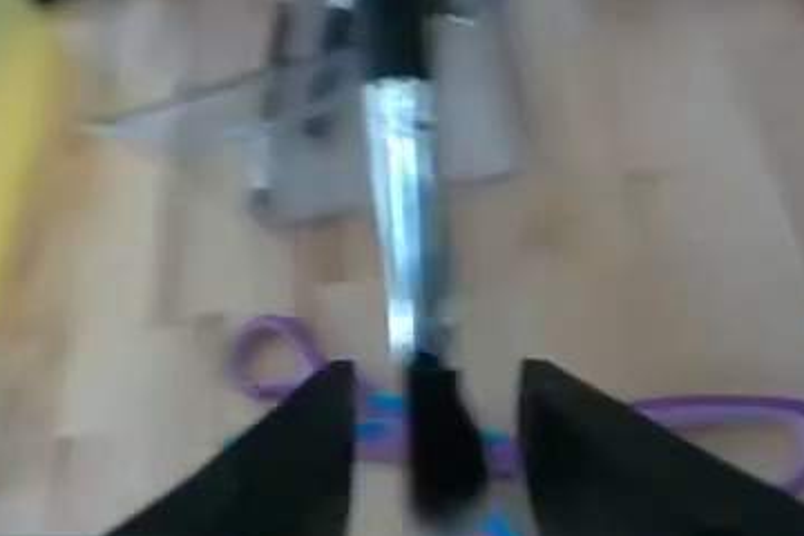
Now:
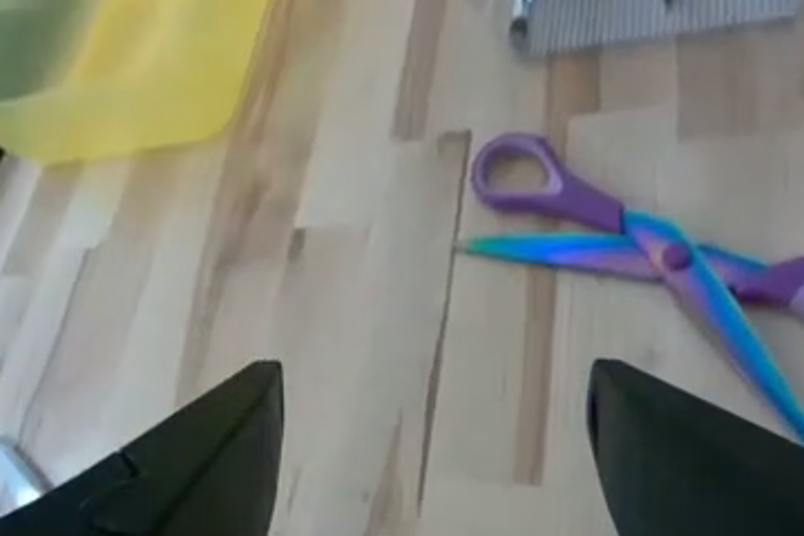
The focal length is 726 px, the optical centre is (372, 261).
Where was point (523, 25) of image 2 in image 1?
[265, 197]
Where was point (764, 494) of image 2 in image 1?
on the gripper
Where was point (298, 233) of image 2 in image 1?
[61, 444]
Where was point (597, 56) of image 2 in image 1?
[339, 221]
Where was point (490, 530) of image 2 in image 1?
out of view
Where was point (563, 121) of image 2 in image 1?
[312, 292]
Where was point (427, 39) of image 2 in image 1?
[179, 211]
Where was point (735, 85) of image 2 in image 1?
[464, 243]
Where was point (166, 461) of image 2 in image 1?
on the gripper
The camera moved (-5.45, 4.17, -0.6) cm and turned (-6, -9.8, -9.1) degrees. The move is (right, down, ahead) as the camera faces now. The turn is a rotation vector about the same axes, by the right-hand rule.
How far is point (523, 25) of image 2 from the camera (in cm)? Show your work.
In image 1: (265, 197)
Lens distortion: small
With the camera's turn undone = (265, 197) rotated by (6, 9.8, 9.1) degrees = (406, 114)
Shift in x = 406 - 523 = -117 px
Pixels from centre = 406 - 372 = 34 px
Depth = (focal length * move right - pixels from centre * move ahead) / shift = (726 * (-5.45) - 34 * (-0.6)) / (-117) = (-3956.7 - (-20.4)) / (-117) = -3936.3 / (-117) = 33.6 cm
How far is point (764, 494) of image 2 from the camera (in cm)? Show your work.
In image 1: it moves with the camera, so can't triangulate
Depth by eye: about 6.7 cm
